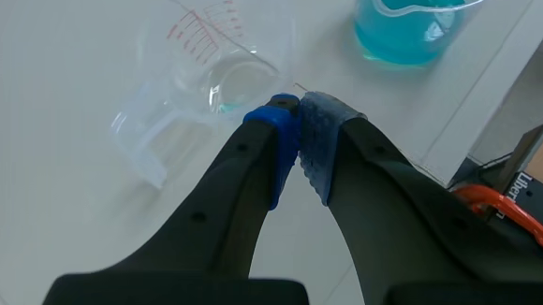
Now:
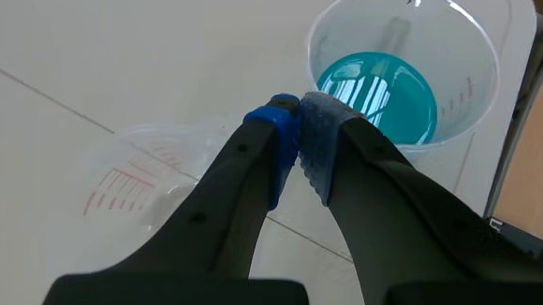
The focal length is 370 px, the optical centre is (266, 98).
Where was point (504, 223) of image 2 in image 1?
[532, 180]
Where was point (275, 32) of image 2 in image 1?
out of view
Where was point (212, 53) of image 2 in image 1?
out of view
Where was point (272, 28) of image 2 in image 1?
out of view
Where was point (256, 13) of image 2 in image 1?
out of view
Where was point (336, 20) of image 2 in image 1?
out of view
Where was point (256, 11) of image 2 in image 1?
out of view
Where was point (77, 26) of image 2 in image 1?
out of view
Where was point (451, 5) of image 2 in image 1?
out of view
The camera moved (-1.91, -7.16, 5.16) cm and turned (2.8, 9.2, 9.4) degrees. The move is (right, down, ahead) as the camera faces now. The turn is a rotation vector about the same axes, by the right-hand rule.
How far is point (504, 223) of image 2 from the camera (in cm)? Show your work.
Same point in image 1: (532, 180)
Lens distortion: small
Corrected for the turn = (532, 180) rotated by (-2.8, -9.2, -9.4) degrees = (463, 154)
Disparity in y = 154 - 223 = -69 px
Pixels from centre = 154 - 98 = 56 px
Depth = (focal length · move down - pixels from centre · move ahead) / disparity = (370 · (-7.16) - 56 · 5.16) / (-69) = (-2649.2 - 288.96) / (-69) = -2938.16 / (-69) = 42.6 cm
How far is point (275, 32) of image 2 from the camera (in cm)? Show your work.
Same point in image 1: out of view, so can't triangulate
Depth ≈ 29.4 cm
